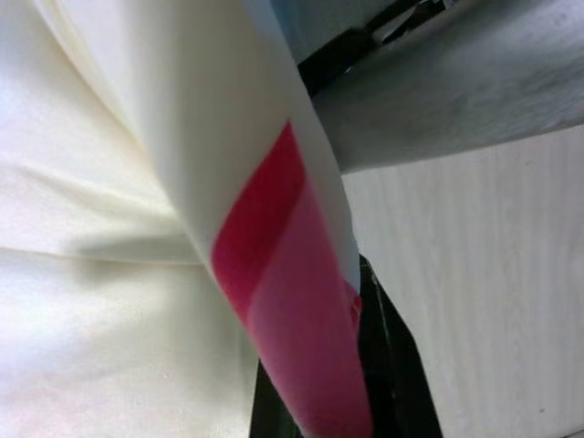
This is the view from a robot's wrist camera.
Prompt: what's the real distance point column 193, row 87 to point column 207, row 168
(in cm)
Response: About 1.5 centimetres.

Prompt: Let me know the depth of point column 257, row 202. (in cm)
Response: Depth: 5.8 centimetres.

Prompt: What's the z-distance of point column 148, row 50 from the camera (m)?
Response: I'd say 0.073 metres.

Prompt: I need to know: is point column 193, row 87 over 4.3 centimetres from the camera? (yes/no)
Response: Yes

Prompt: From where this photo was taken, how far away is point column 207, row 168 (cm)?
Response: Estimated at 7.1 centimetres.

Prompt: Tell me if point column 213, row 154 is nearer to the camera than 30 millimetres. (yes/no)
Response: No

